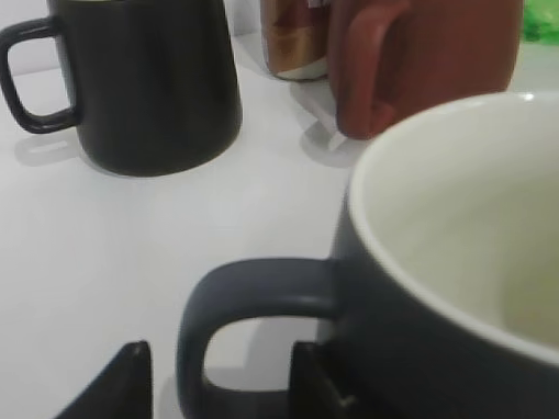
> Which direction, left or right, aligns the end effector with the cup seen at (145,56)?
left
> Vertical misalignment, gripper frame, to the cup seen at (145,56): how much and which way (cm)? Digits only. Count down as positive.
-6.4
> Would the cup seen at (145,56) remain out ahead of the end effector after it moves 9 centimetres forward? Yes or no?
Yes.
